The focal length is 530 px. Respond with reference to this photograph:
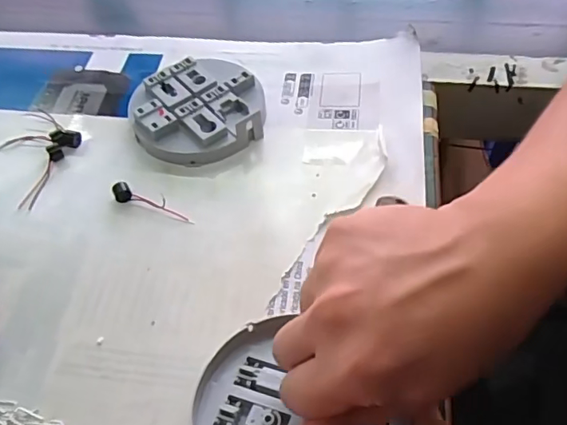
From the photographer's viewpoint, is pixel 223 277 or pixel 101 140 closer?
pixel 223 277

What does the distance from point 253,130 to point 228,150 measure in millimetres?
25

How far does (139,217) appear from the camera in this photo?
0.36 metres

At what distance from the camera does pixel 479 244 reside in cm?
22.0

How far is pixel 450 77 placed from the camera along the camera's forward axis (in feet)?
1.42

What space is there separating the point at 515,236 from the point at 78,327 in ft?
0.82

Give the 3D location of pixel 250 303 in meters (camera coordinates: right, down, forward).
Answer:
(-0.020, 0.056, 0.323)

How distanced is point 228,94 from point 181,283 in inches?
5.98

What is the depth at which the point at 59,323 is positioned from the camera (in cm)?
32.1

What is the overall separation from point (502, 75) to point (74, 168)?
1.135 feet

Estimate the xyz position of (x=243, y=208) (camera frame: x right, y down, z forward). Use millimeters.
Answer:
(-28, -3, 367)

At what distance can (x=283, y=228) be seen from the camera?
0.35 m

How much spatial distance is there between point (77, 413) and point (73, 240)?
0.12 metres

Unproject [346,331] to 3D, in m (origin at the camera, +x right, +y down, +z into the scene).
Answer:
(0.025, 0.047, 0.209)

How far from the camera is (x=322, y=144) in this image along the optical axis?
39.2 cm

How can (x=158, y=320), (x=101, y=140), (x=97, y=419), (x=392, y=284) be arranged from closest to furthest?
(x=392, y=284), (x=97, y=419), (x=158, y=320), (x=101, y=140)

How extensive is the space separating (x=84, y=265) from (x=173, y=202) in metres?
0.07

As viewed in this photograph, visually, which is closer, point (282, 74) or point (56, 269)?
point (56, 269)

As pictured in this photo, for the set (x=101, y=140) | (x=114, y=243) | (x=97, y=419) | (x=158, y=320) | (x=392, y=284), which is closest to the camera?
(x=392, y=284)

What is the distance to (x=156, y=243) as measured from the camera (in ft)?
1.15

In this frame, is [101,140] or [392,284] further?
[101,140]

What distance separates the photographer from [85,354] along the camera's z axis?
0.31 meters

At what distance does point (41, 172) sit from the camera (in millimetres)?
388
